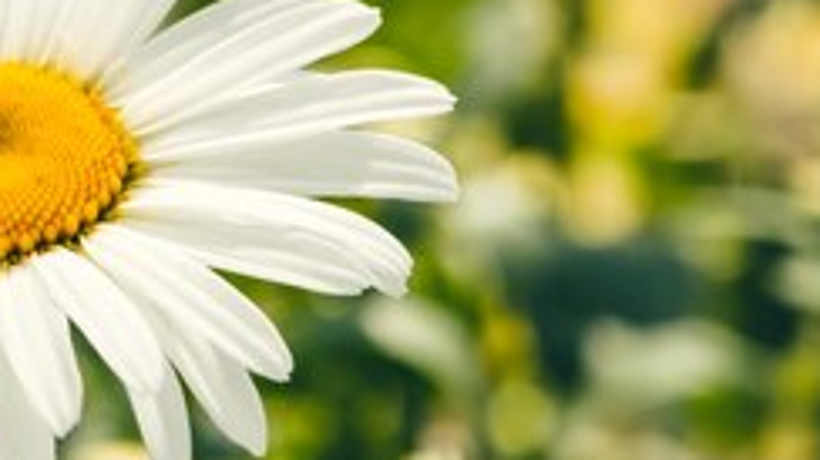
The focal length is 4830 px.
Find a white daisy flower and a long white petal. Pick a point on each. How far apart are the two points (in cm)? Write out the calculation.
White daisy flower: at (5, 152), depth ≈ 37.7 cm
Long white petal: at (300, 112), depth ≈ 37.9 cm
Gap across the image ≈ 2.3 cm
Depth gap = 37.9 − 37.7 = 0.2 cm
Total distance = √(gap across the image² + depth gap²) = √(2.3² + 0.2²) = 2.3 cm
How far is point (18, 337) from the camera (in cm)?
35.7
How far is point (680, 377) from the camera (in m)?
0.583
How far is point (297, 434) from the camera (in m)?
0.534
